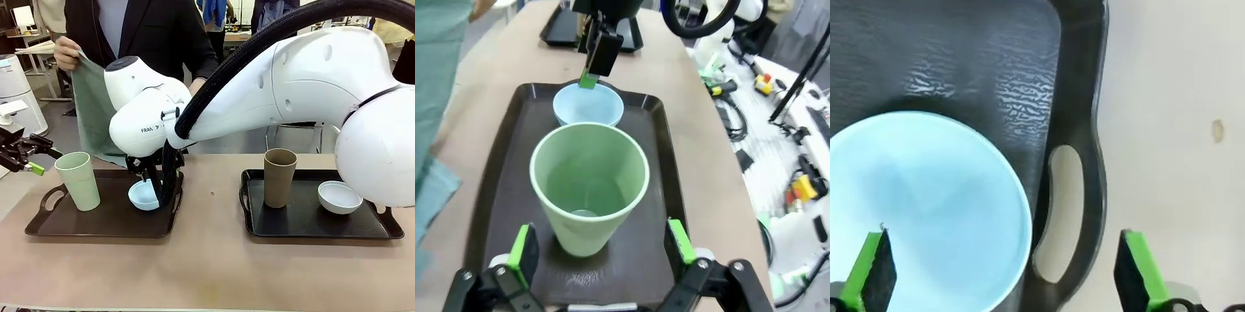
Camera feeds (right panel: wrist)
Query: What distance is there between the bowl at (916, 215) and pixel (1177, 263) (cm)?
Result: 18.8 cm
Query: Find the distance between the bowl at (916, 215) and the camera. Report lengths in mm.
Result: 194 mm
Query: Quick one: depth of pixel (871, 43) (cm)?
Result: 20.9 cm
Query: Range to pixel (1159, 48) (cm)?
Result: 24.0 cm
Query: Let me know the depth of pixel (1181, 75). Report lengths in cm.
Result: 24.6 cm
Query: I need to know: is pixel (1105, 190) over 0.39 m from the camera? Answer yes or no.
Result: no
